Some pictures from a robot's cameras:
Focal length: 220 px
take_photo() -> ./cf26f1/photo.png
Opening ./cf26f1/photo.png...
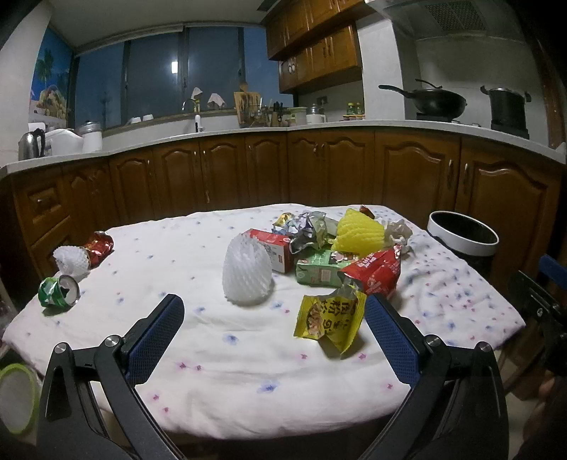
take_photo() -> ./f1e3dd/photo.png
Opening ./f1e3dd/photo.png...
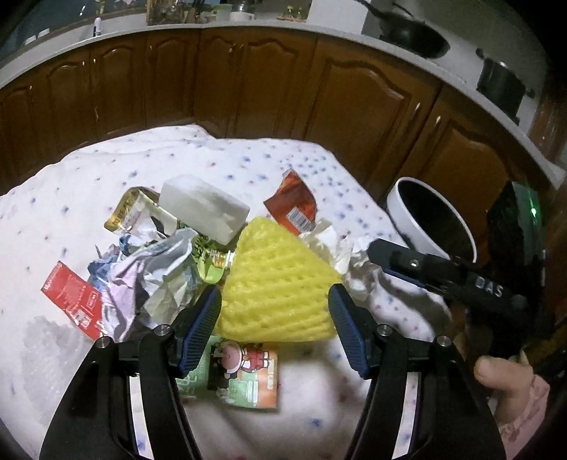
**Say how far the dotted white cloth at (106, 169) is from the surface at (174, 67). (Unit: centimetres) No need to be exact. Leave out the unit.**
126

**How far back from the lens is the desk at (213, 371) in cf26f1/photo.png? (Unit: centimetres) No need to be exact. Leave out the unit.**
17

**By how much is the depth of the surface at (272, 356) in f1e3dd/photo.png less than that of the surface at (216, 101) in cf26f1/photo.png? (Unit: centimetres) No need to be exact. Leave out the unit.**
171

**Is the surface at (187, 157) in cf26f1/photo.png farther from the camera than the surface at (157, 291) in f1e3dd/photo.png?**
Yes

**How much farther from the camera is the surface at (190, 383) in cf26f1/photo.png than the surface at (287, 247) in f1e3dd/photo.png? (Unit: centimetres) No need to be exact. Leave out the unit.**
3

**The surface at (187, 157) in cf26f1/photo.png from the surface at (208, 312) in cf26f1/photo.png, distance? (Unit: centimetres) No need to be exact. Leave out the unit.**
146

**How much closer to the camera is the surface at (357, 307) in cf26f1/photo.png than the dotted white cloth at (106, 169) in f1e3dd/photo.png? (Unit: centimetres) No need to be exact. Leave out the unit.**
6

